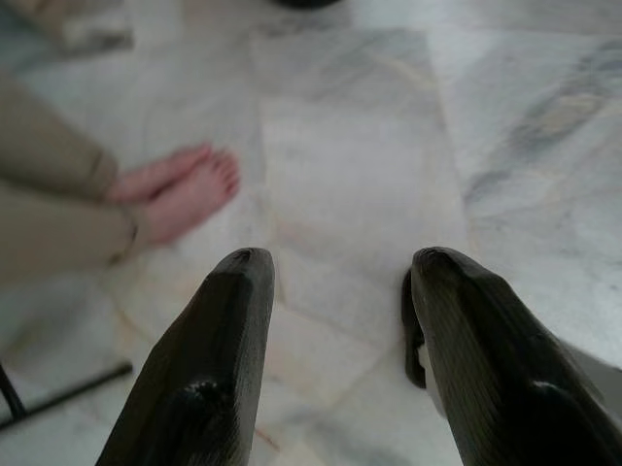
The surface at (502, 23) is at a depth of 0.74 m.
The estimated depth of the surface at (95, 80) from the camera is 0.82 m.
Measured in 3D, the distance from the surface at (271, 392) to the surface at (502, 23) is 0.79 m.
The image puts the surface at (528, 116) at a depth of 0.68 m.
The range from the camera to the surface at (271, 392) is 0.67 m.
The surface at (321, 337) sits 0.67 m from the camera.
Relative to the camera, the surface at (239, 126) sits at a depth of 0.75 m.
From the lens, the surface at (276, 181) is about 0.72 m away.
